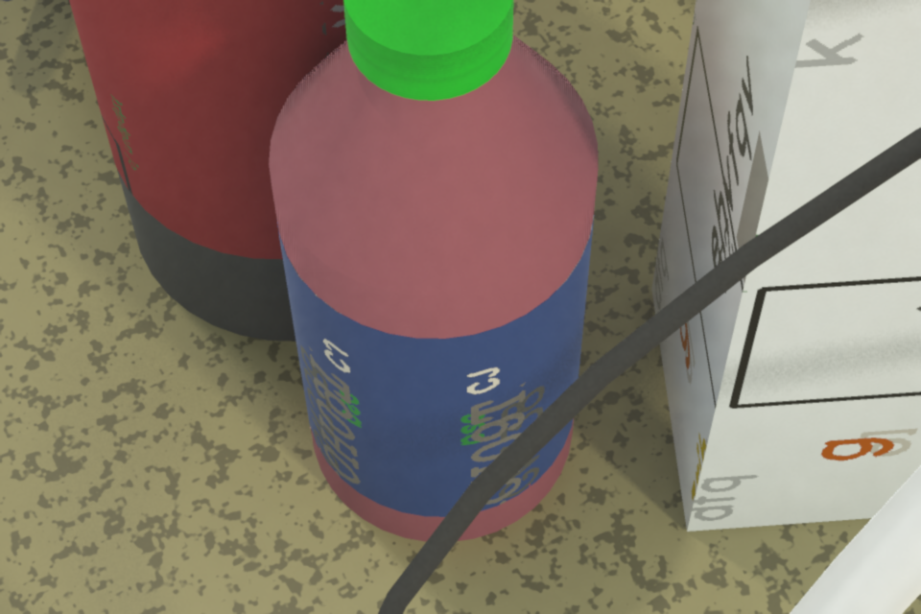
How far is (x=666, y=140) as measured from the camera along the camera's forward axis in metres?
0.528

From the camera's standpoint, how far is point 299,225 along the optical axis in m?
0.374

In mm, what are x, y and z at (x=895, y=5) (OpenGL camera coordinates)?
(67, 46, -299)

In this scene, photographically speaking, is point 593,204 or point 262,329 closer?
point 593,204

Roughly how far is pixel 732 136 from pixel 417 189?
0.204 ft

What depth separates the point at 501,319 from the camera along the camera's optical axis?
382 mm

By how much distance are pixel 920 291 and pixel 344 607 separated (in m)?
0.162

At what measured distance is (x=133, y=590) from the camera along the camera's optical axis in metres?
0.463

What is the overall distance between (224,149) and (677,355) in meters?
0.120

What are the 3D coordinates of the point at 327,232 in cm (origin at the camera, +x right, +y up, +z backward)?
(-2.5, 1.4, -36.9)

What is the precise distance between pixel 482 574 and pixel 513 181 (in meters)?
0.135

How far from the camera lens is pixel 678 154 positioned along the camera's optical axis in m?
0.441

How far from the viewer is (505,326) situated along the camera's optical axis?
1.262ft

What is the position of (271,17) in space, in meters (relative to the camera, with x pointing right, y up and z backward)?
(-0.037, 0.057, -0.385)

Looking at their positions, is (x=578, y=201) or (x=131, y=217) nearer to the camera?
(x=578, y=201)

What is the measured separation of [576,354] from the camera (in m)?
0.432

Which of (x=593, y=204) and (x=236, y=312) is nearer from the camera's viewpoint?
(x=593, y=204)

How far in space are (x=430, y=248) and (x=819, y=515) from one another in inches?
5.95

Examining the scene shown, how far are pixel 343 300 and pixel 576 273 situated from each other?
1.91 inches

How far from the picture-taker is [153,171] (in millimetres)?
446

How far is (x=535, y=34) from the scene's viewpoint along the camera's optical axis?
54.7 cm
